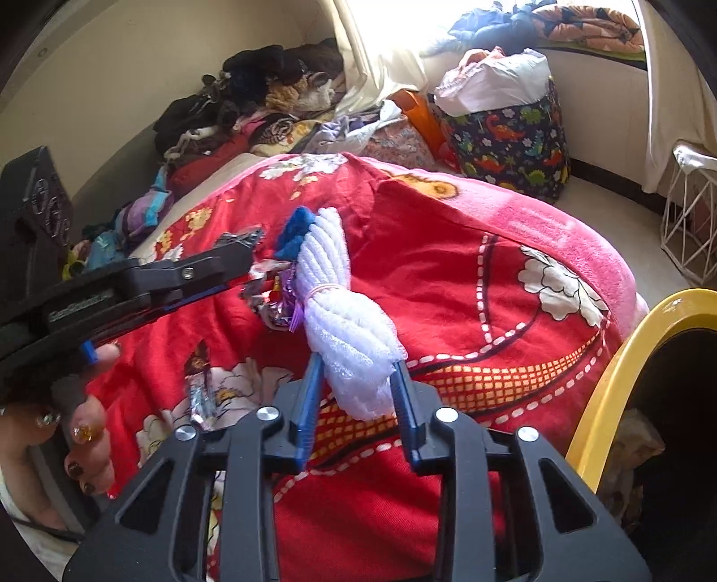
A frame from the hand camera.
front-most of pixel x=151, y=334, pixel x=265, y=99 - Pixel x=151, y=334
pixel x=352, y=273 depth value - 22.8 cm
pixel x=373, y=150 z distance from camera - 113.4 cm
3D distance between pixel x=265, y=99 and pixel x=464, y=132 - 111.8 cm
distance camera to pixel x=464, y=132 - 87.6 cm
depth to pixel x=569, y=250 - 16.7 cm
viewer distance to pixel x=416, y=112 - 120.0 cm
